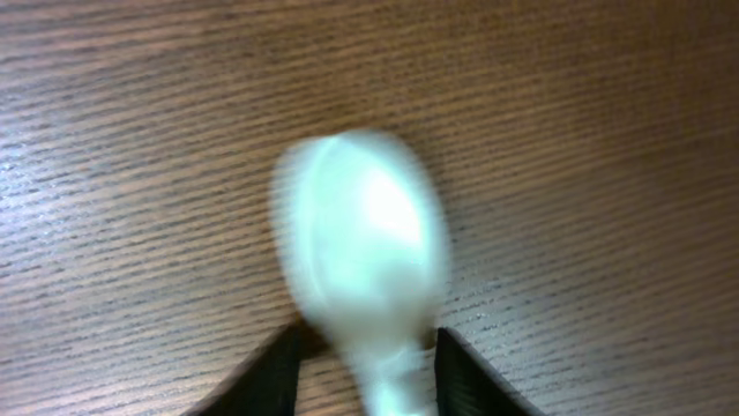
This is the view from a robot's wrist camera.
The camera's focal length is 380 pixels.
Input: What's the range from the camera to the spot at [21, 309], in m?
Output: 0.088
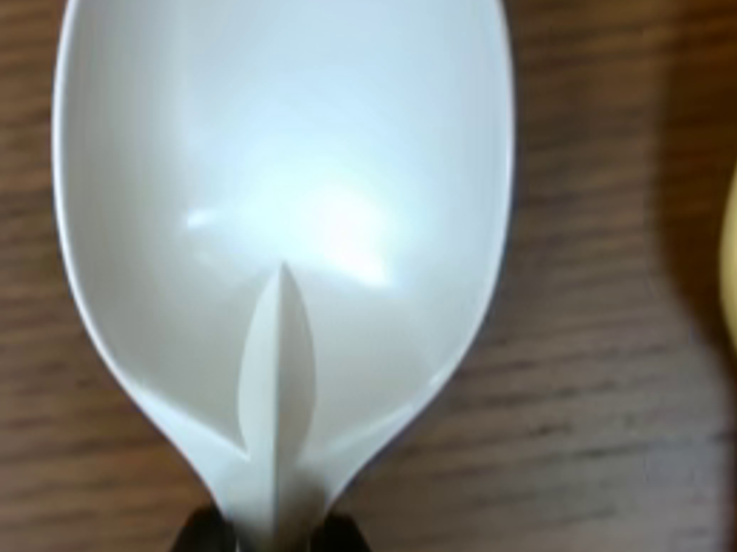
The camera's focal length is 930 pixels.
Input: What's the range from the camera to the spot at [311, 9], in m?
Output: 0.079
